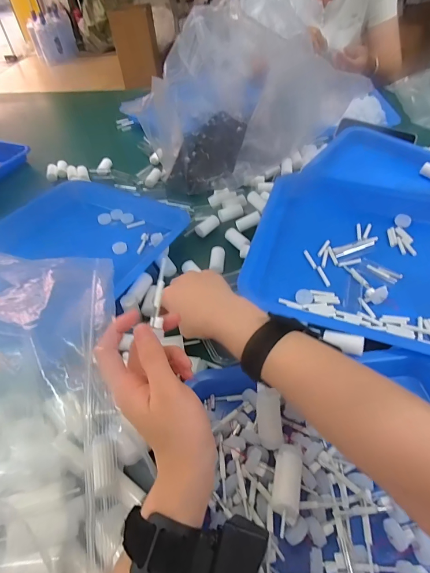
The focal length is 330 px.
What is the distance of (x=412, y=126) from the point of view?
0.778 meters

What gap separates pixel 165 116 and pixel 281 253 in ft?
1.104

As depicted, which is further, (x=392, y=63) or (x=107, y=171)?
(x=392, y=63)

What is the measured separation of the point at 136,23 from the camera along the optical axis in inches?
90.92

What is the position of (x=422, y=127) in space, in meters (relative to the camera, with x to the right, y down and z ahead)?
(0.483, -0.369, 0.772)

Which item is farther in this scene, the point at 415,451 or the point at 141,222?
the point at 141,222

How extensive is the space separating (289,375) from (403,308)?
0.794 ft

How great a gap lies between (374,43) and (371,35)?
0.89 inches

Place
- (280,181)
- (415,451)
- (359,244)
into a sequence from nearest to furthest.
1. (415,451)
2. (359,244)
3. (280,181)

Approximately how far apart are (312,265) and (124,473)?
1.073 feet

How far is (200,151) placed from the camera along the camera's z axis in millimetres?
644

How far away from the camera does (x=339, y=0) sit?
94.8cm

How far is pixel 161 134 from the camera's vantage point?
58.3 cm

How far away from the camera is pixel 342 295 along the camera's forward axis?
416 millimetres

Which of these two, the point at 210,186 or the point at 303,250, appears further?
the point at 210,186

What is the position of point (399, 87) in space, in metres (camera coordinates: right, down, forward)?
(0.462, -0.498, 0.829)

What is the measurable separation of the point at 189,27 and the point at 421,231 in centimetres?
47.6

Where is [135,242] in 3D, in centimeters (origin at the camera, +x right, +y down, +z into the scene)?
(-12.5, -6.9, 52.0)

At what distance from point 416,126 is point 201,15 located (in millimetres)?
556

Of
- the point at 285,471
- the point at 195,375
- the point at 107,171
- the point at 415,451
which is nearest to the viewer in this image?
the point at 415,451

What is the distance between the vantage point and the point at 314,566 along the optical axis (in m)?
0.253

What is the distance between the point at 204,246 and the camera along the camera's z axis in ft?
1.712

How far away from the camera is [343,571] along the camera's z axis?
0.810 feet
